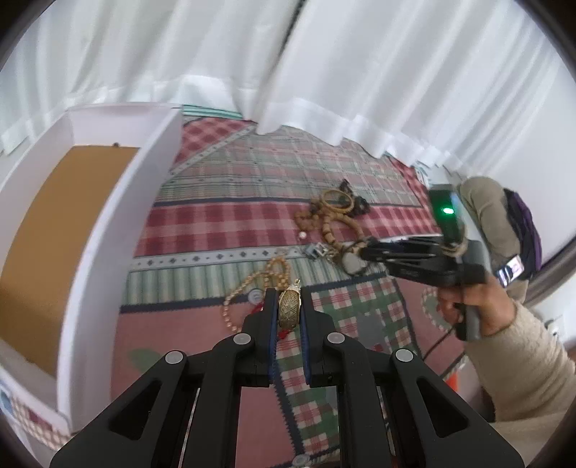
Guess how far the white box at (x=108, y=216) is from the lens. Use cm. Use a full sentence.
The white box at (x=108, y=216) lies at roughly 17.1 centimetres from the camera.
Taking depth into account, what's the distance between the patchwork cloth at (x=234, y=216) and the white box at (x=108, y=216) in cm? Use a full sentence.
The segment joining the patchwork cloth at (x=234, y=216) and the white box at (x=108, y=216) has a length of 19.4 centimetres.
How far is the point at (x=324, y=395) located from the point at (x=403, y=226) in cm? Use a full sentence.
The distance separating the point at (x=324, y=395) and the point at (x=403, y=226) is roughly 39.2 centimetres.
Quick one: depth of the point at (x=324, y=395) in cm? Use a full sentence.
The distance from the camera to the point at (x=324, y=395) is 22.6 centimetres.
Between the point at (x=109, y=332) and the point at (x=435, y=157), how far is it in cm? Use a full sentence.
The straight-line distance between the point at (x=435, y=157) and the point at (x=109, y=332) is 109.9 centimetres.
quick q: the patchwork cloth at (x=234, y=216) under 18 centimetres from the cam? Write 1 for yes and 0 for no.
0
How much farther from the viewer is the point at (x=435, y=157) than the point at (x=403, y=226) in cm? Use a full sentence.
Along the viewing axis, the point at (x=435, y=157) lies beyond the point at (x=403, y=226) by 27.9 centimetres.
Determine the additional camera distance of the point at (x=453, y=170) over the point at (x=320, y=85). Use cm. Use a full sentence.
The depth gap between the point at (x=320, y=85) and the farther point at (x=453, y=170) is 44.4 centimetres.
